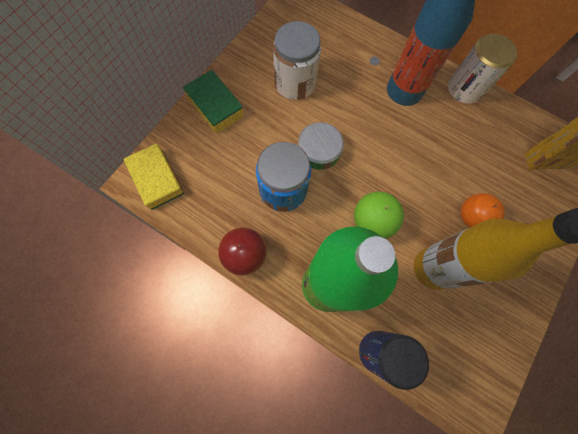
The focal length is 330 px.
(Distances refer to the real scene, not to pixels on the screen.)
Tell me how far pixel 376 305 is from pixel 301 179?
0.780 ft

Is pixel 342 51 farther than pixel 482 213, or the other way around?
pixel 342 51

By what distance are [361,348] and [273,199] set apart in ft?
0.904

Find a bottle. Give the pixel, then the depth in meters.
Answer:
(350, 271), 0.302 meters

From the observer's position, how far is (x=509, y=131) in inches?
26.17

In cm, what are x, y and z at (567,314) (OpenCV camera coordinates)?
(123.1, 42.9, 147.2)

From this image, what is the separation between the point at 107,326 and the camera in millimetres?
1418

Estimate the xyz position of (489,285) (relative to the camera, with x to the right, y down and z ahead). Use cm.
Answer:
(34.9, 11.8, 57.9)

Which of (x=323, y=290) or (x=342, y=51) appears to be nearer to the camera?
(x=323, y=290)

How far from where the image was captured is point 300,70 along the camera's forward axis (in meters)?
0.590

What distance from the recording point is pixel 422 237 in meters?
0.600

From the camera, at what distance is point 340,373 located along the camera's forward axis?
1.385 meters

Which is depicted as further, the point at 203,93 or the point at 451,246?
the point at 203,93

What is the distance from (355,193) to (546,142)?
1.149 ft

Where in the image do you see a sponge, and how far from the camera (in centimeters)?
(153, 176), 58.9 centimeters

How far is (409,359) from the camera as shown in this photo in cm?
42.9

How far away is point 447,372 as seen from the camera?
0.538 metres

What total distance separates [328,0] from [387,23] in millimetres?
1396

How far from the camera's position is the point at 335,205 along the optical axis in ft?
2.014
